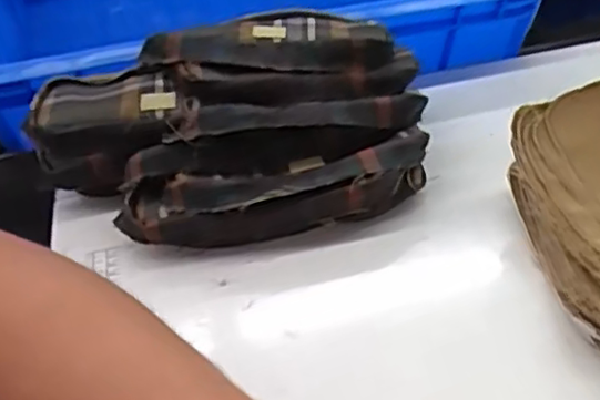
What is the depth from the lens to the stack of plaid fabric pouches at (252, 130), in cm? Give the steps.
Opposite edges: (45, 176), (428, 100)
Physical span parallel to the image plane ≈ 28.9 cm
Apparent span = √((428 − 45)² + (176 − 100)²) = 390 px
Focal length ≈ 700 px
Depth = focal length × physical span / apparent span = 700 × 28.9 / 390 = 51.9 cm
